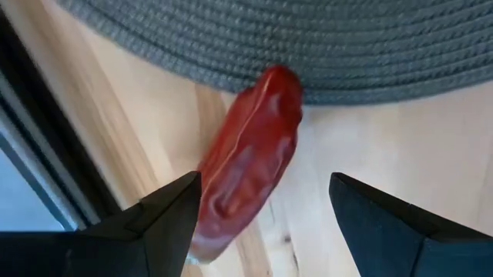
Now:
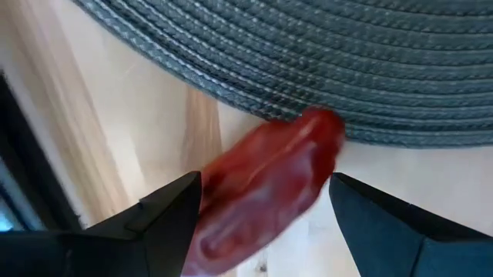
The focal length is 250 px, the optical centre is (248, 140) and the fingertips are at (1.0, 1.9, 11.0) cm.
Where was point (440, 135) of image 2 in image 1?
[413, 86]
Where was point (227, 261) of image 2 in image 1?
[240, 220]
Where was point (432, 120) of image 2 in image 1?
[403, 74]
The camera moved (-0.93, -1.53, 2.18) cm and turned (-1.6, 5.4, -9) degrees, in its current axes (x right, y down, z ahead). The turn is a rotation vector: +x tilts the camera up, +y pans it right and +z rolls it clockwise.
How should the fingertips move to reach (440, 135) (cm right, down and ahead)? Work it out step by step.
In image 1: (413, 86)
Lens distortion: small
With the camera's turn undone = (413, 86) rotated by (1.6, -5.4, 9) degrees = (388, 105)
Disparity in x = 388 - 440 = -52 px
Pixels from centre = 388 - 248 = 140 px
Depth = (focal length * move right - pixels from centre * move ahead) / disparity = (250 * (-0.93) - 140 * 2.18) / (-52) = (-232.5 - 305.2) / (-52) = -537.7 / (-52) = 10.3 cm
Right of the camera = (x - centre x) * depth / focal length = (440 - 248) * 10.3 / 250 = 7.9 cm
Down from the camera = (y - centre y) * depth / focal length = (135 - 140) * 10.3 / 250 = -0.2 cm
From the fingertips = (right, down, depth) - fingertips = (7.9, -0.2, 10.3) - (1.0, 1.9, 11.0) = (6.9, -2.1, -0.7) cm
Between the fingers? no
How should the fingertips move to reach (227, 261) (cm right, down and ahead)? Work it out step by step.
In image 1: (240, 220)
Lens distortion: small
With the camera's turn undone = (240, 220) rotated by (1.6, -5.4, 9) degrees = (205, 209)
Disparity in y = 209 - 261 = -52 px
Pixels from centre = 209 - 140 = 69 px
Depth = (focal length * move down - pixels from centre * move ahead) / disparity = (250 * (-1.53) - 69 * 2.18) / (-52) = (-382.5 - 150.42) / (-52) = -532.92 / (-52) = 10.2 cm
Right of the camera = (x - centre x) * depth / focal length = (227 - 248) * 10.2 / 250 = -0.9 cm
Down from the camera = (y - centre y) * depth / focal length = (261 - 140) * 10.2 / 250 = 4.9 cm
From the fingertips = (right, down, depth) - fingertips = (-0.9, 4.9, 10.2) - (1.0, 1.9, 11.0) = (-1.9, 3.0, -0.8) cm
Between the fingers? no
